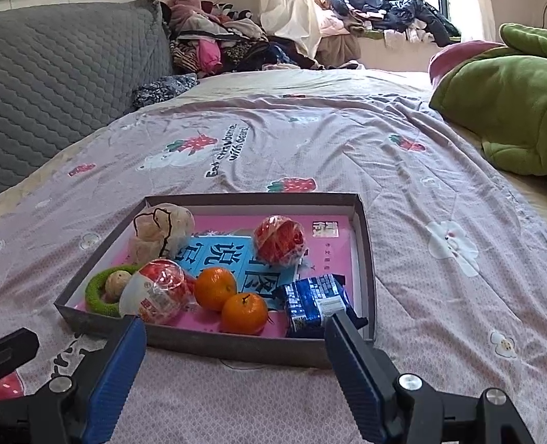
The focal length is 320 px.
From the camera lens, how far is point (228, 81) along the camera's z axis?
4.653 ft

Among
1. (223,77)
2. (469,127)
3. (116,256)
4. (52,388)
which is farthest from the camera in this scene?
(223,77)

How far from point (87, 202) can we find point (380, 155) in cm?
53.7

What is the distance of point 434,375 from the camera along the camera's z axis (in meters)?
0.205

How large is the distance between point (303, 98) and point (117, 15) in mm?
1127

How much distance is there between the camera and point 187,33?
1696mm

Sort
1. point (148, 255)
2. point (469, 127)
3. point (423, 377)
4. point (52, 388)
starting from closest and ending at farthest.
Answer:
point (52, 388) → point (423, 377) → point (148, 255) → point (469, 127)

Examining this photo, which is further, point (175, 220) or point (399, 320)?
point (175, 220)

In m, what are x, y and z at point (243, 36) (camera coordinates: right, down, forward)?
(-0.163, -1.232, 1.845)

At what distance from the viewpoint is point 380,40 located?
91.91 inches

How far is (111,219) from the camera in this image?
0.435m

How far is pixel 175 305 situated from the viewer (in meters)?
0.259

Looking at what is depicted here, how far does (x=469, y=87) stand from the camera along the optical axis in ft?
1.952

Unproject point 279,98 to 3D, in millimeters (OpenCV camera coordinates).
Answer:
(24, -379, 929)

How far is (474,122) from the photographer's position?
601 mm

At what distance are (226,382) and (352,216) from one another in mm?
256

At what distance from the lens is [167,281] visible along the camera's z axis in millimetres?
258

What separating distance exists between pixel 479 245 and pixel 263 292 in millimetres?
265

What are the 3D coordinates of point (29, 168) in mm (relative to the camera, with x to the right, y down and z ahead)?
(-719, -172, 738)

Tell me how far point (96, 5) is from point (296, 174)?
142.7cm

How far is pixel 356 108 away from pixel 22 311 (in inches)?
32.27

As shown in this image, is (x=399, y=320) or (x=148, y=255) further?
(x=148, y=255)

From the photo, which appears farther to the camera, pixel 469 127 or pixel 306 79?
pixel 306 79
